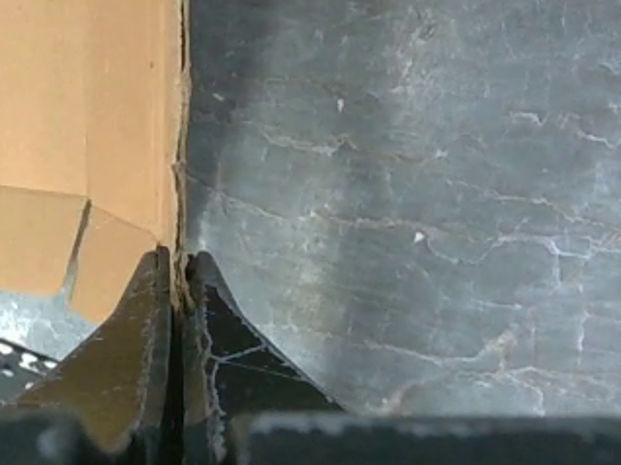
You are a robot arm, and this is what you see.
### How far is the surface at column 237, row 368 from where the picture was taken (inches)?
3.6 in

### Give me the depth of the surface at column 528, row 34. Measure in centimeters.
35.5 cm

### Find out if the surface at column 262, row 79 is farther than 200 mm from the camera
yes

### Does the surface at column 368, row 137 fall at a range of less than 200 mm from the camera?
no

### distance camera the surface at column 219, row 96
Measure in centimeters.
37.4 cm

